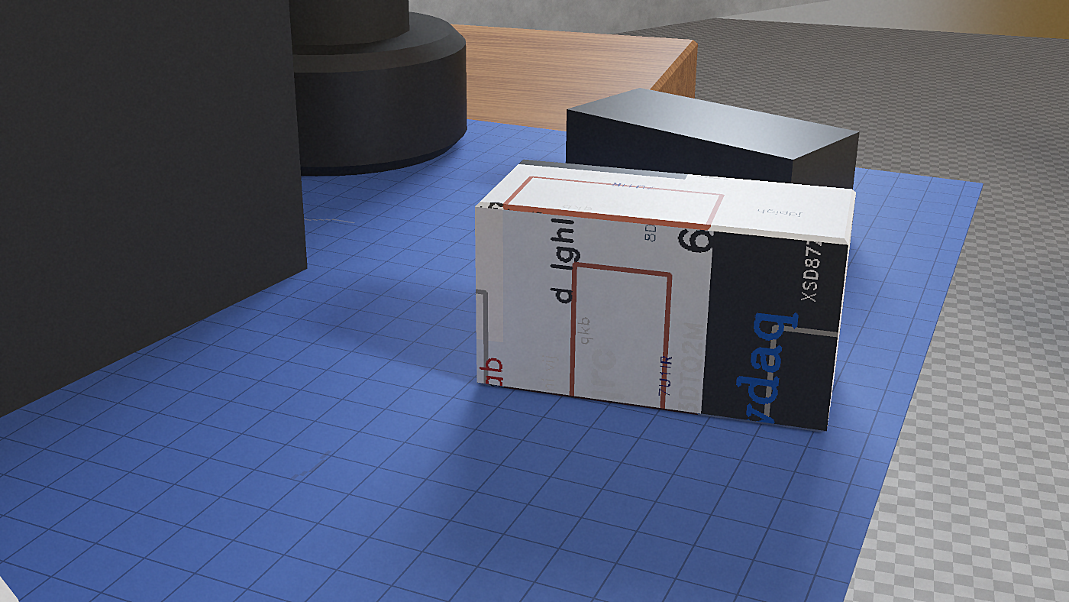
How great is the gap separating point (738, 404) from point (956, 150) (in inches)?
118.98

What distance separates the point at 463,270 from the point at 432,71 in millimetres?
90

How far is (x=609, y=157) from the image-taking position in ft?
1.045

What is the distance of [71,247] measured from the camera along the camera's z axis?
0.228 m

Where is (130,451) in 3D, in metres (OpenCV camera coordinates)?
(-0.069, 0.026, 0.212)

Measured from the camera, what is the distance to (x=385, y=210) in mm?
328

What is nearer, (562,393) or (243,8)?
(562,393)

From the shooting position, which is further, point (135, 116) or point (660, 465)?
point (135, 116)

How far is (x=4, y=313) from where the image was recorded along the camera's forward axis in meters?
0.218

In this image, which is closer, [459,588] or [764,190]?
[459,588]

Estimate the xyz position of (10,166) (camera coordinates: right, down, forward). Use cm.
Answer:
(-9.1, -2.3, 21.3)

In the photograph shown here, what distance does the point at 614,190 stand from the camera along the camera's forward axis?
227 millimetres

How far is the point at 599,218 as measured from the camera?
0.215m

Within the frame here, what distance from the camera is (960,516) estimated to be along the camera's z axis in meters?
1.547

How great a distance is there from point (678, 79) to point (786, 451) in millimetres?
317

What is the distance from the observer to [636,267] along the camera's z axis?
0.711 feet
